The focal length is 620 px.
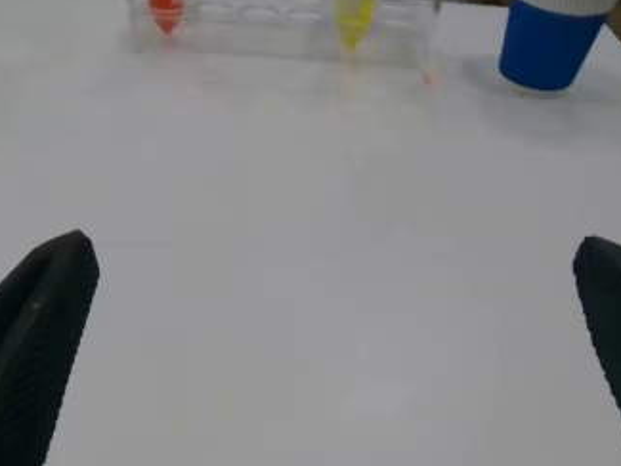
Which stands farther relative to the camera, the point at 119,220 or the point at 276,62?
the point at 276,62

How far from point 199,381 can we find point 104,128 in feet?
0.730

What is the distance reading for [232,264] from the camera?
0.328 metres

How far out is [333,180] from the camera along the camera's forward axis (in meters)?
0.395

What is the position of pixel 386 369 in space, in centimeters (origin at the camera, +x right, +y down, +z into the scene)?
(3.5, 6.3, 28.3)

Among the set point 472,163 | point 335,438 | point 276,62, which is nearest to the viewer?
point 335,438

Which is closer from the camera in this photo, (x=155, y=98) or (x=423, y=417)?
(x=423, y=417)

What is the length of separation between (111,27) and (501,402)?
451 millimetres

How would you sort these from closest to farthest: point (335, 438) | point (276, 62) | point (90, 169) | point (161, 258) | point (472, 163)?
1. point (335, 438)
2. point (161, 258)
3. point (90, 169)
4. point (472, 163)
5. point (276, 62)

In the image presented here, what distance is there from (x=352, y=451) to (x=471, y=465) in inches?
1.92

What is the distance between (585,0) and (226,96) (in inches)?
10.19

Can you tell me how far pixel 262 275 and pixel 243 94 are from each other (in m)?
0.196

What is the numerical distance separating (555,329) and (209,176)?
0.712 feet

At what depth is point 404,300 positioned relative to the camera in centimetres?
31.8

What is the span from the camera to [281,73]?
0.501 meters

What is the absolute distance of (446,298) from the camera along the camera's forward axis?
0.322 metres

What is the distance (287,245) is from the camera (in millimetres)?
344

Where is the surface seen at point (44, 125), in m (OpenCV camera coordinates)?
(-0.179, -0.072, 0.417)

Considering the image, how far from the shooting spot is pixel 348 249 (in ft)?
1.133

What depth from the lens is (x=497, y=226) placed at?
14.71 inches

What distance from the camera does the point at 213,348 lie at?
283mm

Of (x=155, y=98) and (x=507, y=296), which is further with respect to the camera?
(x=155, y=98)

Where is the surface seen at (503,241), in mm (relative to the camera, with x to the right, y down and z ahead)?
(111, 5, 363)
